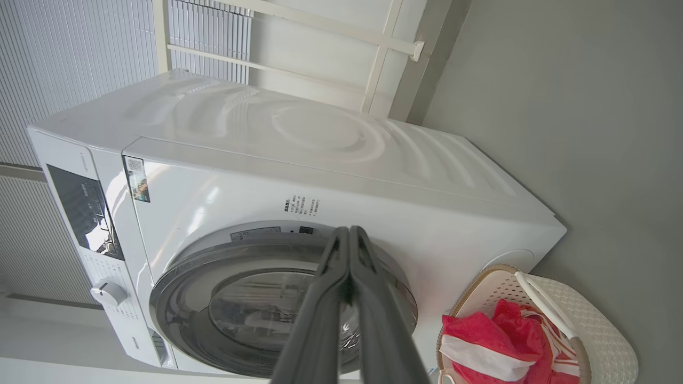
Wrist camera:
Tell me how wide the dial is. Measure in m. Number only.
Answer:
0.05
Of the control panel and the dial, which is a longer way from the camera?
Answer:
dial
